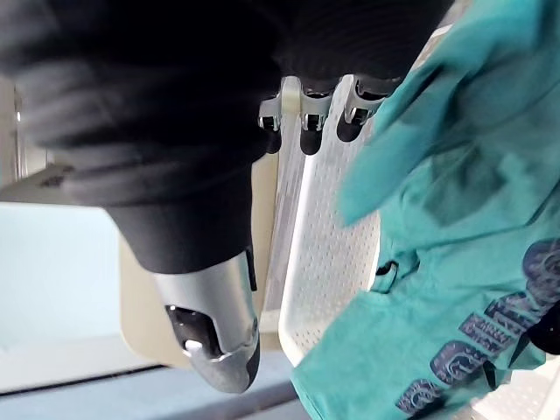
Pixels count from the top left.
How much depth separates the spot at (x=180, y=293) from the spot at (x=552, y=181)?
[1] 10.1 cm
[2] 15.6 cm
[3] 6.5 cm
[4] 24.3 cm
[3] 6.5 cm
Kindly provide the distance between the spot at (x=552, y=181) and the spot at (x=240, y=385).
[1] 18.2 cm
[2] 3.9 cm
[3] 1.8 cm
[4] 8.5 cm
[1] 18.2 cm
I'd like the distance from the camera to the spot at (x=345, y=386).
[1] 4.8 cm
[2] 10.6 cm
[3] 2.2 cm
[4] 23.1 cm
[4] 23.1 cm
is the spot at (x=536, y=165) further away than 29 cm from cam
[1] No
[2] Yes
[1] No
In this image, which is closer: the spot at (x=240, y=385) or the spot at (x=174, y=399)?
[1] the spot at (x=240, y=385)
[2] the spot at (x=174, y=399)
[1] the spot at (x=240, y=385)
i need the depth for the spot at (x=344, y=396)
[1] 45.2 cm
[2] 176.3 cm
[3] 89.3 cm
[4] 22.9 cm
[4] 22.9 cm
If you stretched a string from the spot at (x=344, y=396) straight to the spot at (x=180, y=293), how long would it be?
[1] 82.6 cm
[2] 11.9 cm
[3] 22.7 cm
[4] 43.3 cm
[3] 22.7 cm
